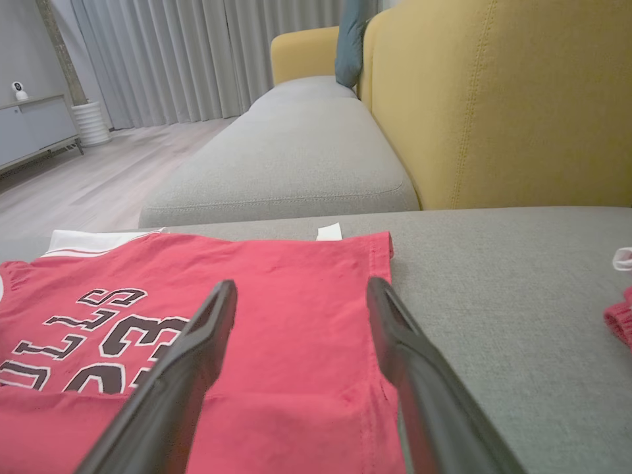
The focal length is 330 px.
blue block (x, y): No blue block visible.
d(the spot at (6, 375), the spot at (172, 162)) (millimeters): 2240
